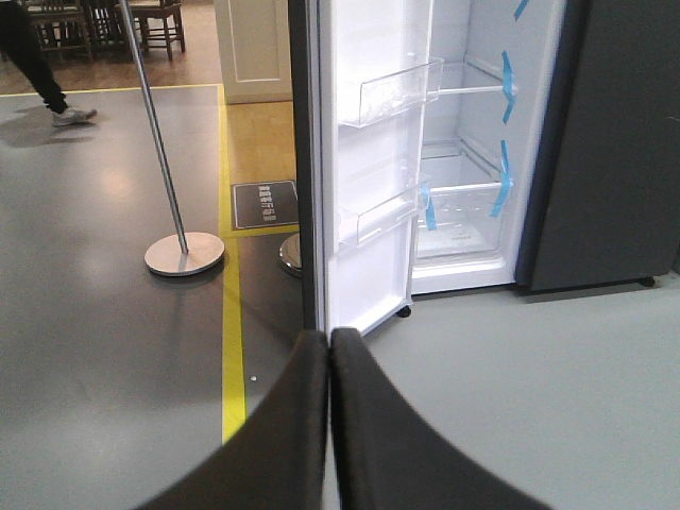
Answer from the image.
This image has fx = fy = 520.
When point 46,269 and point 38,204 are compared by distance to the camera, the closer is point 46,269.
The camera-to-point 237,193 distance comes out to 233 centimetres.
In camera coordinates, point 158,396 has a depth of 130 centimetres.
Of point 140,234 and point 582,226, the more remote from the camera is point 140,234.
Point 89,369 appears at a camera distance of 140 centimetres.
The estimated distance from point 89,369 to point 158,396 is 24 centimetres.
